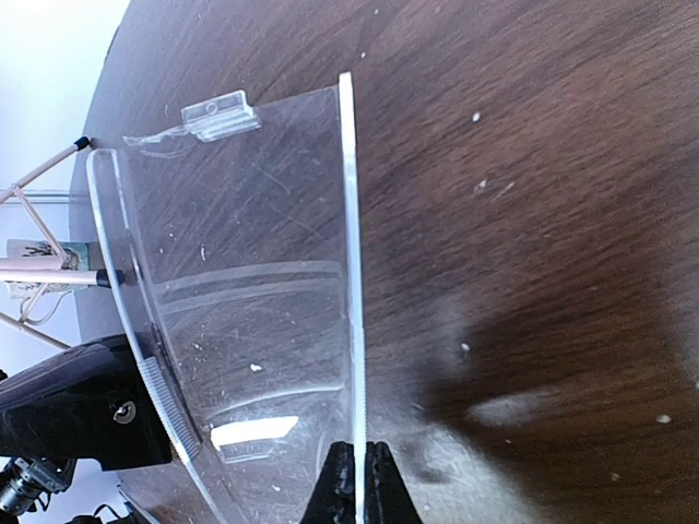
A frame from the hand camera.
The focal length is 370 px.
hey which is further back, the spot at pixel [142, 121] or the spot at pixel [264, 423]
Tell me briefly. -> The farther one is the spot at pixel [142, 121].
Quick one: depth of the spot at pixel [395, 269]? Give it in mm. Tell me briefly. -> It's roughly 106 millimeters from the lens.
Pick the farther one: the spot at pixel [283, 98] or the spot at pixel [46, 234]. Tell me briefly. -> The spot at pixel [46, 234] is the farther one.
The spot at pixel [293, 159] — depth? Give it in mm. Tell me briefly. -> Estimated at 131 millimeters.
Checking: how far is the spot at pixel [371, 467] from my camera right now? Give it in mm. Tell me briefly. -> The camera is 76 millimeters from the spot at pixel [371, 467].
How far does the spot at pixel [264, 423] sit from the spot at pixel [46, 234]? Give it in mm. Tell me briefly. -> The distance is about 476 millimeters.
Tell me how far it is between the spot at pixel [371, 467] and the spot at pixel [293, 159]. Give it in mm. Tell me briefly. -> About 104 millimeters apart.
